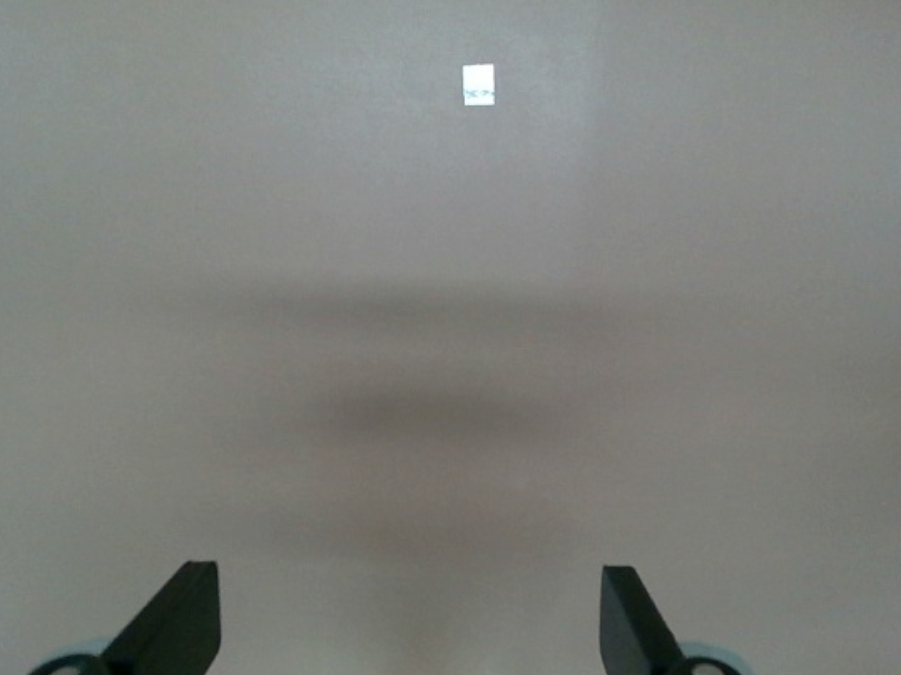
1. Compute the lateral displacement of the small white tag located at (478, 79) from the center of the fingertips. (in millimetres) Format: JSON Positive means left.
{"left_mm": -30}
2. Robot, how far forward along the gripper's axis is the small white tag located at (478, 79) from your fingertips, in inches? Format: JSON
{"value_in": 14.5}
